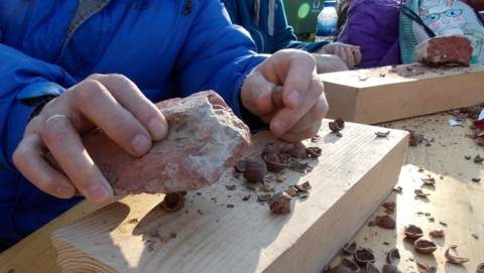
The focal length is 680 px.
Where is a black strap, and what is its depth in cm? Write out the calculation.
Location: (417, 20)
Endpoints: (402, 6), (436, 35)
Span in the image = sqrt((436 - 402)^2 + (35 - 6)^2) = 45 px
Actual span ≈ 9.0 cm
Depth = focal length * actual span / span in the image = 680 * 9.0 / 45 = 136.0 cm
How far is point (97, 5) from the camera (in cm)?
83.2
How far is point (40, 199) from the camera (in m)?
0.816
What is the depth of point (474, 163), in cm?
88.5
